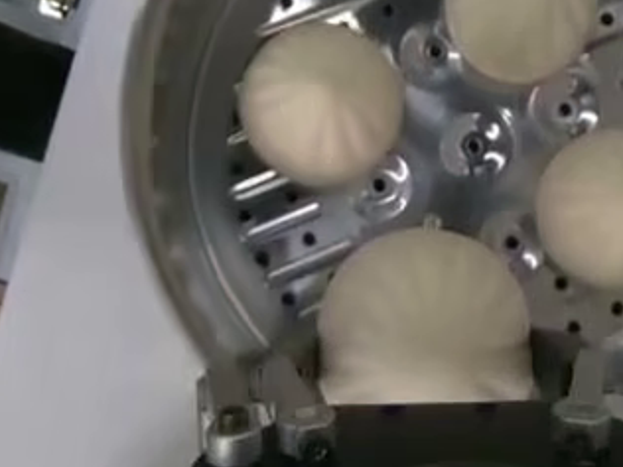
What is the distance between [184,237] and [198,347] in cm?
6.2

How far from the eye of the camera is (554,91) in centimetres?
31.1

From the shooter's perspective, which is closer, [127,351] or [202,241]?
[202,241]

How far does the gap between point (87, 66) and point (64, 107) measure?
0.113 ft

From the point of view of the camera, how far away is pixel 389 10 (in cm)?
32.5

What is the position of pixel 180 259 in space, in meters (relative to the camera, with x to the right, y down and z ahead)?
(-0.052, 0.010, 0.277)

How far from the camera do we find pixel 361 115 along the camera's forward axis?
285 mm

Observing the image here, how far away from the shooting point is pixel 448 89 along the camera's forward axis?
31.9 cm

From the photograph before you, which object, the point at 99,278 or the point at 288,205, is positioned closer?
the point at 288,205

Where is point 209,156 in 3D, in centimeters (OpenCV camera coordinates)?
(-4.9, -3.8, 33.1)

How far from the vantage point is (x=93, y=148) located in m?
0.495

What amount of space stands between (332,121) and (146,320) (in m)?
0.265

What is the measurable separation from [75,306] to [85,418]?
7.9 cm

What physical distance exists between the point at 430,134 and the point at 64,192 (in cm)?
29.5

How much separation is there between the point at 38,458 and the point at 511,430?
16.89 inches

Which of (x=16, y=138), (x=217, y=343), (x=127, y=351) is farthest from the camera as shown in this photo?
(x=16, y=138)

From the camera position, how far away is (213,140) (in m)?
0.331

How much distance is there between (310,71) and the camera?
0.282 m

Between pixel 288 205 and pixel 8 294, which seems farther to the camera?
pixel 8 294

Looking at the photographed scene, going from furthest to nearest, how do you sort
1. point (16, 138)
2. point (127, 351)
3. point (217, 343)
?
1. point (16, 138)
2. point (127, 351)
3. point (217, 343)

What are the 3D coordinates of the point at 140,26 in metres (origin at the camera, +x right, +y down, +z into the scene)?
(-0.066, -0.082, 0.265)

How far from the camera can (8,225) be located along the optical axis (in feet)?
3.401

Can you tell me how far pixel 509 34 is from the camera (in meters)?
0.276
